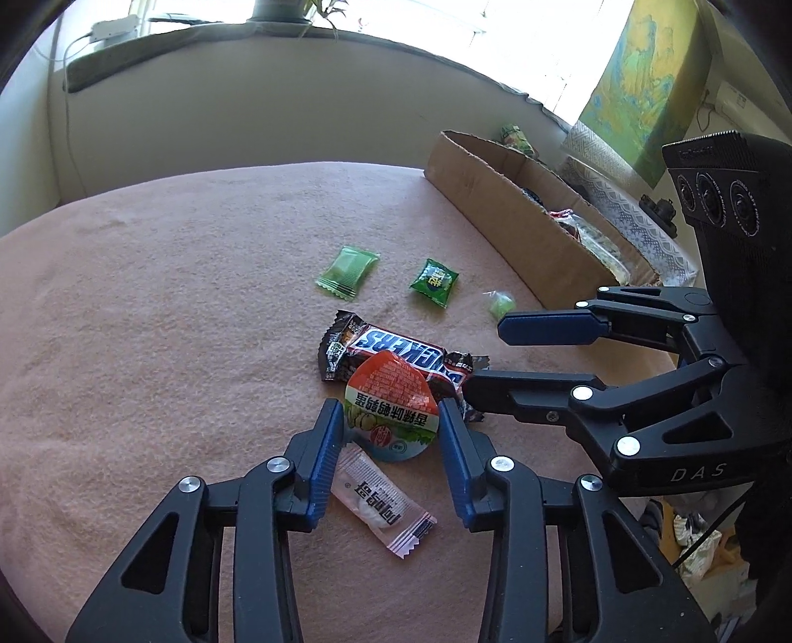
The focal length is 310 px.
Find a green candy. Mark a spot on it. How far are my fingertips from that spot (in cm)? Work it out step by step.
Where the fingertips would meet: at (389, 408), depth: about 13.1 cm
Green candy: at (435, 280), depth: about 19.5 cm
Forward = object depth - fingertip depth = 19.5 - 13.1 = 6.4 cm
Right of the fingertips: about 3.0 cm
Down from the fingertips: about -6.7 cm
Straight-line distance = sqrt(forward^2 + right^2 + down^2) = sqrt(6.4^2 + 3.0^2 + (-6.7)^2) = 9.7 cm
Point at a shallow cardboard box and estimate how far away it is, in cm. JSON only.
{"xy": [479, 175], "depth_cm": 24.1}
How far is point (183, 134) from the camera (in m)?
0.417
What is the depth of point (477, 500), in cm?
7.0
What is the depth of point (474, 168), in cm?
24.4
